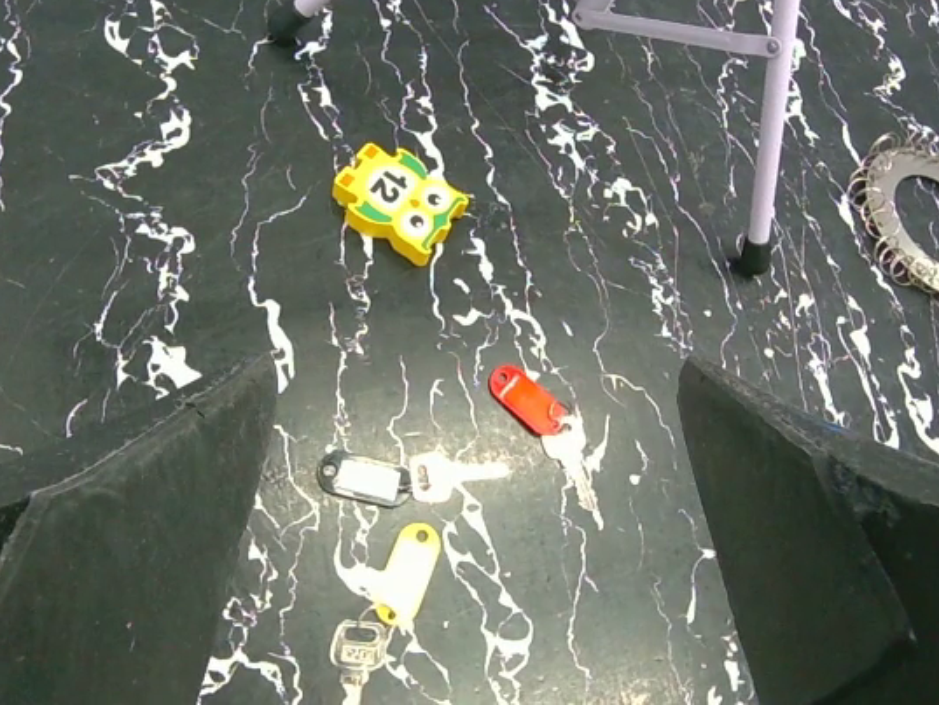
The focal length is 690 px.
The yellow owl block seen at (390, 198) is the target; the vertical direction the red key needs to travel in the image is up.
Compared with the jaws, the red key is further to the right in the image.
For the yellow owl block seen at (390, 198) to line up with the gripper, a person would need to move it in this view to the right.
